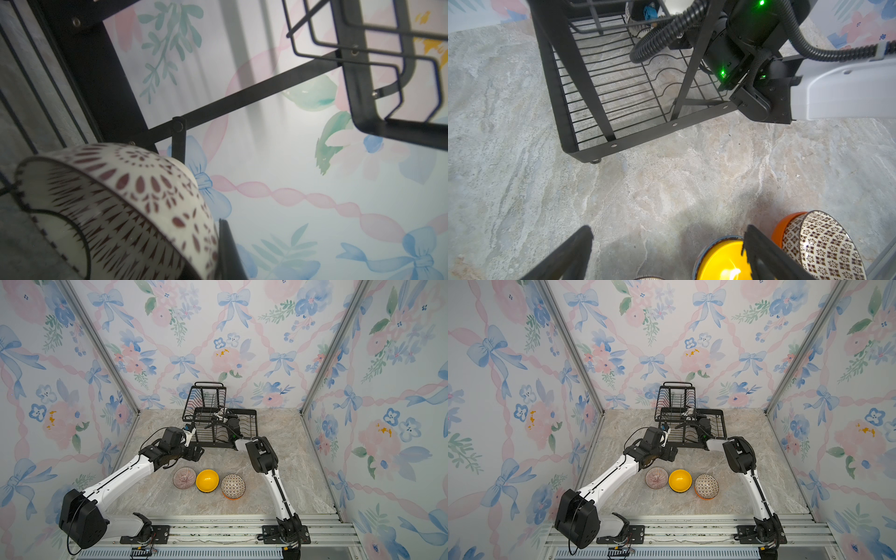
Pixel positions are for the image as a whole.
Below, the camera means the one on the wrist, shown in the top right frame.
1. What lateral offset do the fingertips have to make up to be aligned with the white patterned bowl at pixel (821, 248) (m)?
About 0.241m right.
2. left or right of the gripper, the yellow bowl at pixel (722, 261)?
Right, I think.
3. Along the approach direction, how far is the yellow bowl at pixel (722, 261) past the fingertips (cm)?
About 5.3cm along the axis.
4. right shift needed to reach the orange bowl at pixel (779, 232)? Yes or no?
Yes.
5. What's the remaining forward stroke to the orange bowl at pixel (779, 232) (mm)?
Close to 89mm.
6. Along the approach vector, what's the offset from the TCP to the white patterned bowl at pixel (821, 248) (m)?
The white patterned bowl at pixel (821, 248) is 0.086m ahead.
